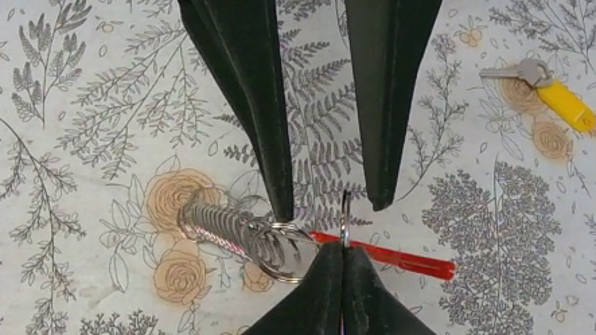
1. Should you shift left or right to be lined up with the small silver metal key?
right
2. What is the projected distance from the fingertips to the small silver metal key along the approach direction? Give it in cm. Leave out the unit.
21.7
